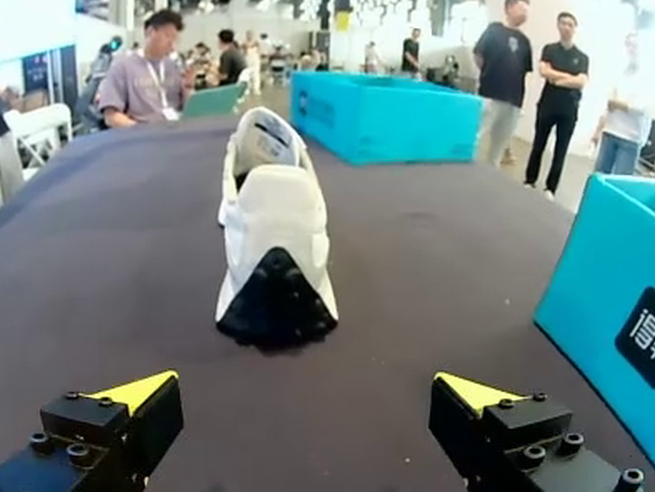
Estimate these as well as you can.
Operator: Is it the case that the spot at pixel (192, 456) is closer to the camera than the spot at pixel (359, 317)?
Robot: yep
Operator: Camera-to-spot at pixel (177, 361) range?
Robot: 220 millimeters
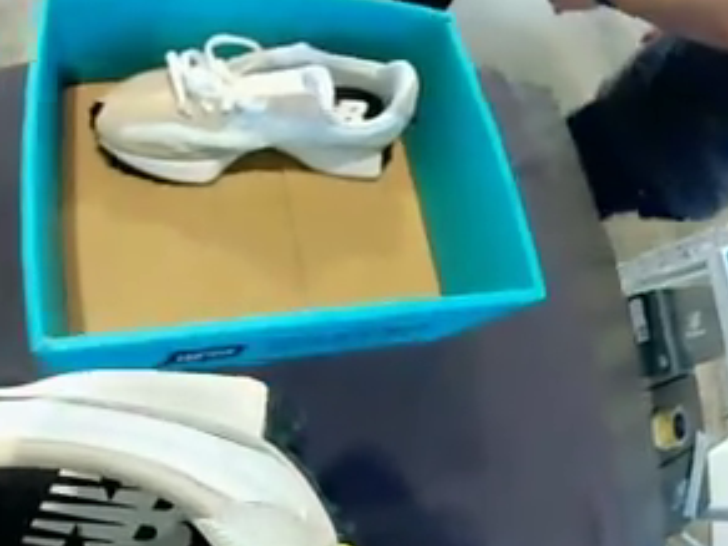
Operator: Is it the case that the spot at pixel (165, 350) is closer to the camera than the spot at pixel (522, 135)?
Robot: yep
Operator: Camera-to-spot at pixel (659, 425) range?
Robot: 1201 millimeters
